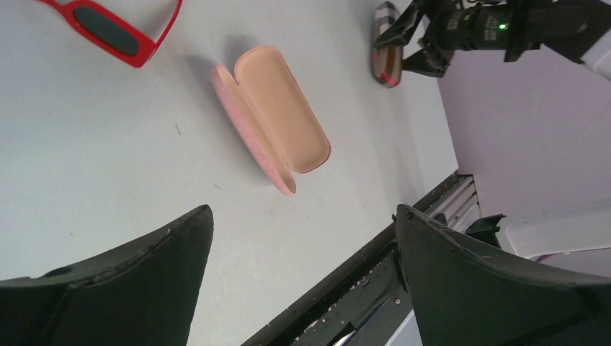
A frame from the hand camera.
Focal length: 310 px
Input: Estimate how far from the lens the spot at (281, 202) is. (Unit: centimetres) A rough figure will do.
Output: 39 cm
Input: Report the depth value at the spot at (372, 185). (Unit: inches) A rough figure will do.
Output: 20 in
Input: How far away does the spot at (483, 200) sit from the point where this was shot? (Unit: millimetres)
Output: 802 mm
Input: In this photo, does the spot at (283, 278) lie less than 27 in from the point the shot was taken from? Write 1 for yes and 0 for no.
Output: 1
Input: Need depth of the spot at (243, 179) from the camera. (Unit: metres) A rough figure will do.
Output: 0.36 m
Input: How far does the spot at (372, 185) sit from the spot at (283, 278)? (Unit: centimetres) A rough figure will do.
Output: 23 cm
